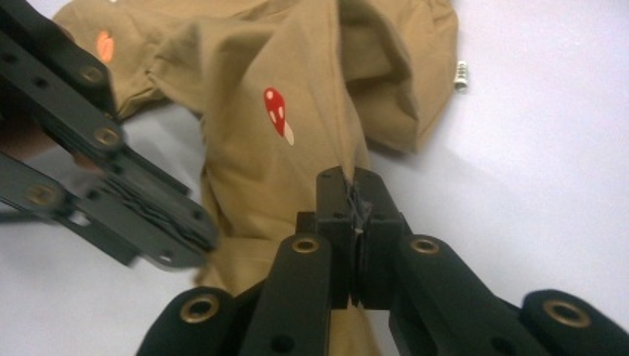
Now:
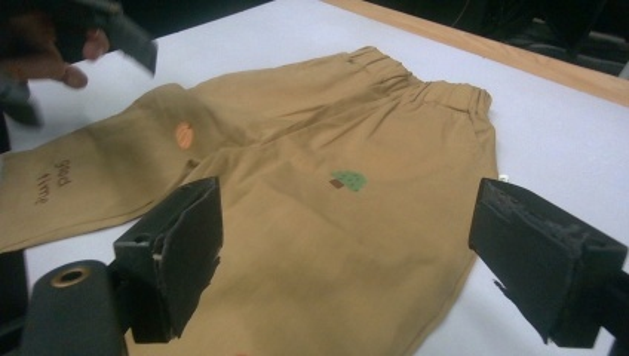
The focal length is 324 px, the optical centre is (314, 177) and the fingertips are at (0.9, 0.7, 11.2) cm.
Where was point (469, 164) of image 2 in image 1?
[426, 53]
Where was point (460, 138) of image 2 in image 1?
[418, 29]
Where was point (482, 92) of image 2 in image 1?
out of view
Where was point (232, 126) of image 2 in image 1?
[150, 25]
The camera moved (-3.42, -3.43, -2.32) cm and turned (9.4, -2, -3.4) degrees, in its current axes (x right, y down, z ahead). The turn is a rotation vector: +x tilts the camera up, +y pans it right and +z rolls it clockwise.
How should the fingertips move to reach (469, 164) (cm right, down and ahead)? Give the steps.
Match in image 1: (426, 53)
Lens distortion: small
Without the rotation = (426, 53) rotated by (-9.4, 2, 3.4) degrees = (439, 116)
Shift in y = 116 - 164 = -48 px
Pixels from centre = 116 - 177 = -61 px
Depth = (focal length * move down - pixels from centre * move ahead) / shift = (324 * (-3.43) - (-61) * (-2.32)) / (-48) = (-1111.32 - 141.52) / (-48) = -1252.84 / (-48) = 26.1 cm
Right of the camera ~ 12.6 cm
Down from the camera ~ -1.1 cm
Offset = (right, down, depth) - fingertips = (12.6, -1.1, 26.1) - (0.9, 0.7, 11.2) = (11.7, -1.8, 14.9) cm
Would the fingertips close on that exact spot? no
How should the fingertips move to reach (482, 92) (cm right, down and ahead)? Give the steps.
Match in image 1: out of view, so can't triangulate
Estimated depth ~ 30.2 cm
Right of the camera ~ 15.9 cm
Down from the camera ~ -8.0 cm
Offset = (right, down, depth) - fingertips = (15.9, -8.0, 30.2) - (0.9, 0.7, 11.2) = (15.0, -8.7, 19.0) cm
Would the fingertips close on that exact spot? no
